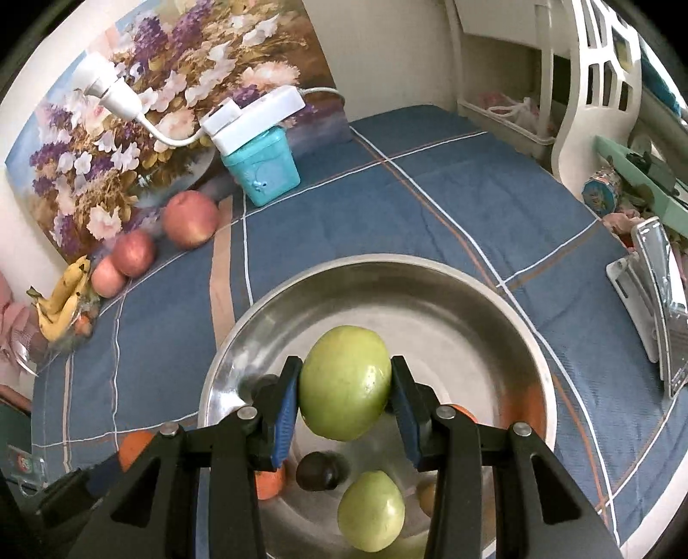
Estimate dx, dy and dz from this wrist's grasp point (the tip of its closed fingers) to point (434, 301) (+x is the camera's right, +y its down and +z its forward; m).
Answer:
(0.066, -0.032, 0.055)

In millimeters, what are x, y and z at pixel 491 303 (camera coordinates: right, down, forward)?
(97, 6, 153)

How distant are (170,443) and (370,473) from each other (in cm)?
11.1

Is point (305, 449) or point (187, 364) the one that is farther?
point (187, 364)

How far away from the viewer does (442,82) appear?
373 millimetres

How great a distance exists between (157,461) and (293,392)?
0.059m

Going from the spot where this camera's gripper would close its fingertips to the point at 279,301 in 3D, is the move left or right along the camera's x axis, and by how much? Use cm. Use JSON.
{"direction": "left", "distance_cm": 5.0}

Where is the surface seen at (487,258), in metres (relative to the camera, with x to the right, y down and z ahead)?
(0.126, -0.032, 0.204)

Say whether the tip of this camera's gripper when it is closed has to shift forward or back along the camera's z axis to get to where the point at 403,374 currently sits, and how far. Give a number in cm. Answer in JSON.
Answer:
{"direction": "back", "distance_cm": 2.6}

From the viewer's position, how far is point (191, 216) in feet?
0.920

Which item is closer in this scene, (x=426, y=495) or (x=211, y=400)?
(x=426, y=495)

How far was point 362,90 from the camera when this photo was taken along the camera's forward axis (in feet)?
1.221

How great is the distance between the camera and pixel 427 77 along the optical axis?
364 millimetres

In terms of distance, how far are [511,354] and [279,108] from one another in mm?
331

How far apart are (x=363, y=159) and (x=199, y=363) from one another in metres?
0.318

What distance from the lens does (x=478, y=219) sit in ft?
0.750

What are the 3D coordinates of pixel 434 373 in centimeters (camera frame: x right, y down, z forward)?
(6.4, 5.5, 17.1)

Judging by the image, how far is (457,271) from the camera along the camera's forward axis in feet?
0.560

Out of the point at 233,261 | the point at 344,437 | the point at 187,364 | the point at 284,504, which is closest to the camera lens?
the point at 344,437

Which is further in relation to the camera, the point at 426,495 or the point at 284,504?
the point at 284,504

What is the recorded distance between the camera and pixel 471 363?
164 millimetres

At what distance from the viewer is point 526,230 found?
0.687ft

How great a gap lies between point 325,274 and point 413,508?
7.09 inches

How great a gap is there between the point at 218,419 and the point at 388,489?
0.128 metres

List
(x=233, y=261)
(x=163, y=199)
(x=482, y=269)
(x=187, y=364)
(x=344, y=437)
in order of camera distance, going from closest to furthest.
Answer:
(x=344, y=437), (x=482, y=269), (x=187, y=364), (x=233, y=261), (x=163, y=199)

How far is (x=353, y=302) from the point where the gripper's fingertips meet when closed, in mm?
83

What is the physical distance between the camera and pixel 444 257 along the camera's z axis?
0.702ft
